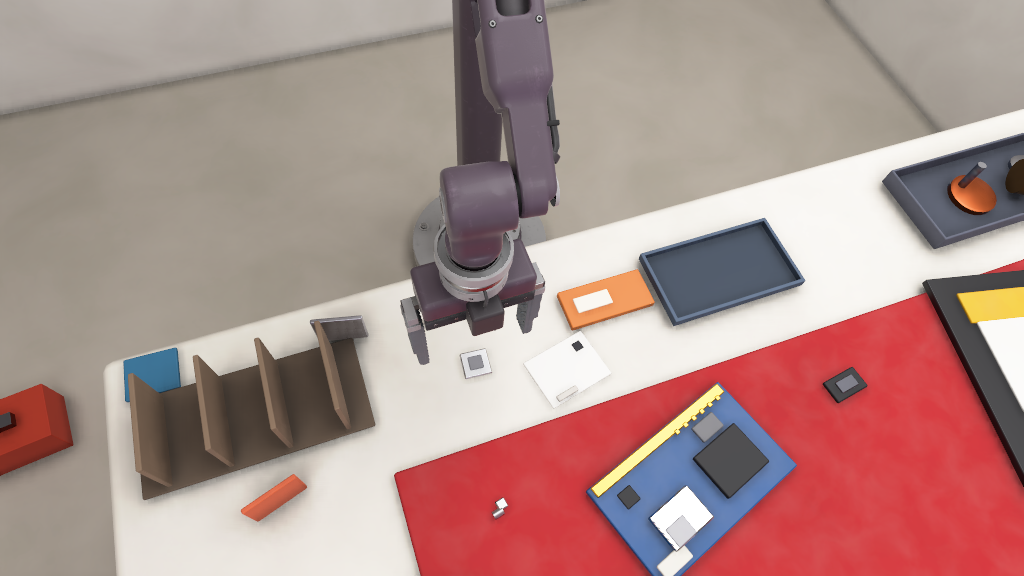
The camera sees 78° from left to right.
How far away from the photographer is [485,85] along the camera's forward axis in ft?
1.582

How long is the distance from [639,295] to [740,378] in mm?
165

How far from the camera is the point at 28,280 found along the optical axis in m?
1.635

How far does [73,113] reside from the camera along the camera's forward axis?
6.244 feet

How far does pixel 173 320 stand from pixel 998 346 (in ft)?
5.503

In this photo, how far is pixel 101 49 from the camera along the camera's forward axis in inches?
71.71

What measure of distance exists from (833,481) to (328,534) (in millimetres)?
584

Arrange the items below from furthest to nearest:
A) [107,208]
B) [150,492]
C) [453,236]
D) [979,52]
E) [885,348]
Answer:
[979,52], [107,208], [885,348], [150,492], [453,236]

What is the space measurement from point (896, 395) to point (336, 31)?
1876 mm

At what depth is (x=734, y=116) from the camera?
6.713 feet

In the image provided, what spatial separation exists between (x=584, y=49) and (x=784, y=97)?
0.679 meters

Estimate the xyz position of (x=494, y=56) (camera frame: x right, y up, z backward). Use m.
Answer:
(-0.013, 0.166, -0.458)

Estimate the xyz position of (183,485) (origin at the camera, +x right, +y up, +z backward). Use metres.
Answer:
(-0.365, -0.219, -0.708)

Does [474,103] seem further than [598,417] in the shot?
Yes

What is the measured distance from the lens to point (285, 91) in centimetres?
199.1

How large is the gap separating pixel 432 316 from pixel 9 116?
199.2 cm

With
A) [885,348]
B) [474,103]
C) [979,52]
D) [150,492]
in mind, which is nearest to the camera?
[150,492]

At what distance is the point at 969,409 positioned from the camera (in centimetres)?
80.3

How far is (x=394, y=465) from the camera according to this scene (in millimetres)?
739

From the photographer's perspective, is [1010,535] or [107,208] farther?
[107,208]

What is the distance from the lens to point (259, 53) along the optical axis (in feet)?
6.584

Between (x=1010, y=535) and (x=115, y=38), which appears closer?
(x=1010, y=535)

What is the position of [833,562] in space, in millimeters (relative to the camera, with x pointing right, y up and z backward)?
(357, -305, -707)
